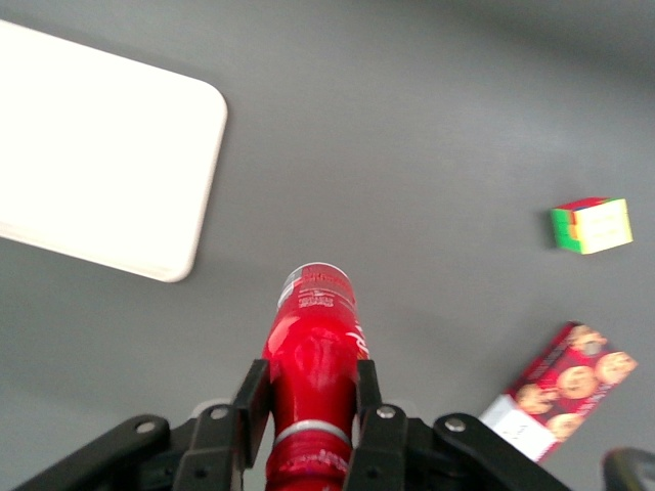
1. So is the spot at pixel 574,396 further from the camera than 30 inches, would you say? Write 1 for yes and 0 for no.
0
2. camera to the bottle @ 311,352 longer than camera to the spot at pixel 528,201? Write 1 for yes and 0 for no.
0
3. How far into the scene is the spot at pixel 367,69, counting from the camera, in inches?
Looks like 19.7 inches.
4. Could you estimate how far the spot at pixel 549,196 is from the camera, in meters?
Approximately 0.529 meters.
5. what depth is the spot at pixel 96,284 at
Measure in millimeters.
Approximately 544 millimeters.
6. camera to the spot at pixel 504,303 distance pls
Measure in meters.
Its depth is about 0.554 meters.
